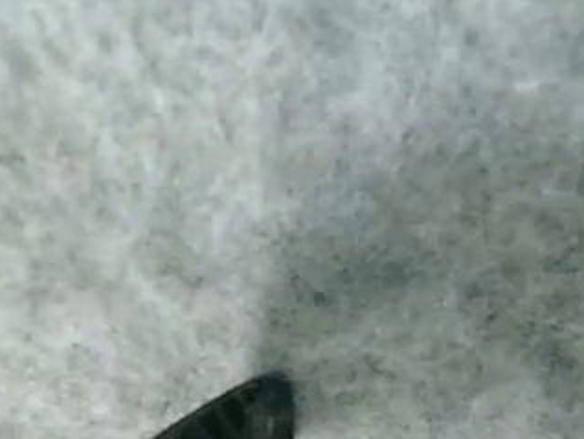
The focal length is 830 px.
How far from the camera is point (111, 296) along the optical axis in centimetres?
11.6

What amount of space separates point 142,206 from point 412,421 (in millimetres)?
49

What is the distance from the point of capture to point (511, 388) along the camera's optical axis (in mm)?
116

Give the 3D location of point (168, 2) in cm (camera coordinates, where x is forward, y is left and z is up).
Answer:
(9.8, 1.4, 2.5)

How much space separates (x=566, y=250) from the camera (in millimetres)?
106

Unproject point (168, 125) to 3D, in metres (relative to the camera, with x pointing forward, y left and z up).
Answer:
(0.104, 0.015, 0.011)

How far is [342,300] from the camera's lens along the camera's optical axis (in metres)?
0.112

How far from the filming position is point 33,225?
112 millimetres

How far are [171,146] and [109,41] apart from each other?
0.047ft

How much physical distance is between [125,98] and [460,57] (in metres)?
0.040

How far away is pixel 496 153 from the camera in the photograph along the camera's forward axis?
101mm

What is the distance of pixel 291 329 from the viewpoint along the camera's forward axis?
0.377 feet

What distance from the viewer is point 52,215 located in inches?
4.37

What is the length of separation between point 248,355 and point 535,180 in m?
0.046

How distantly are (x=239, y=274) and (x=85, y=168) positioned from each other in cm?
2.4

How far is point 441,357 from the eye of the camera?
11.5cm

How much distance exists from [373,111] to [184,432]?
1.83 inches

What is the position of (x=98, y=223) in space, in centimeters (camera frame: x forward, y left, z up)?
(11.1, 2.5, -0.1)
